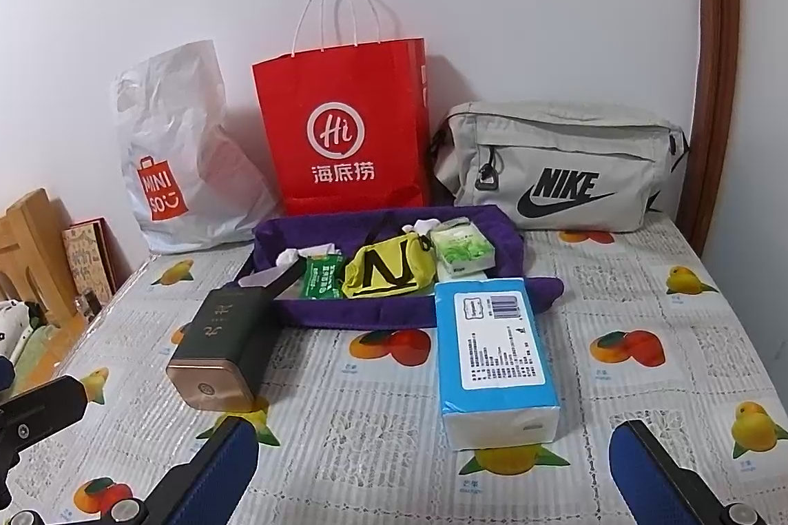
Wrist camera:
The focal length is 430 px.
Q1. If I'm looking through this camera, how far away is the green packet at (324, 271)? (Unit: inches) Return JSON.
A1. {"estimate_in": 21}

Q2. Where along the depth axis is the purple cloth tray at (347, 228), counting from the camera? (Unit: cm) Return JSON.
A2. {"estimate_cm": 60}

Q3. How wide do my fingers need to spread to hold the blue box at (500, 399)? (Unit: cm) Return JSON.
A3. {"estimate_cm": 9}

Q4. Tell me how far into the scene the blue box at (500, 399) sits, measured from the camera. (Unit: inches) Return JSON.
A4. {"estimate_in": 12}

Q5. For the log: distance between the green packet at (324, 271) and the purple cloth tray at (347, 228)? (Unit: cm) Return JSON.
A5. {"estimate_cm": 10}

